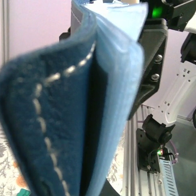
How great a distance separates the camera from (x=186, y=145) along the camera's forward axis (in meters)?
0.77

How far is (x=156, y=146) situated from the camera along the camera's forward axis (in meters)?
0.63

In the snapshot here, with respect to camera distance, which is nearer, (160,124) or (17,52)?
(160,124)

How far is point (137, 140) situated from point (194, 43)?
15.37 inches

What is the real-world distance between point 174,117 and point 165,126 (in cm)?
3.9

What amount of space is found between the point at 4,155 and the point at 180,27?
52.6 centimetres

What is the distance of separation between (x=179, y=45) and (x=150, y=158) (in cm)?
47.9

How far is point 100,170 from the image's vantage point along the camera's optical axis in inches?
2.45

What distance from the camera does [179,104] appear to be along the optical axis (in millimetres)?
541

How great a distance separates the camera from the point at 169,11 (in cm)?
25.3

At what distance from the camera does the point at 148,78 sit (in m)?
0.18

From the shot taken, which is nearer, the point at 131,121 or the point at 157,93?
the point at 131,121

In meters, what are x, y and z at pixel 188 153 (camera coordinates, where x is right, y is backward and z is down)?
(0.341, -0.726, 0.210)

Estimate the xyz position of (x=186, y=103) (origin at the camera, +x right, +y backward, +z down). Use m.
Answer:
(0.416, -0.912, 0.028)

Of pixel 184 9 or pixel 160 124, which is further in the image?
pixel 160 124

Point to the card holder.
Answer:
[61, 123]

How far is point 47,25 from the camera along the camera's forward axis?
0.81 m

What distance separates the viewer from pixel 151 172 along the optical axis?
595mm
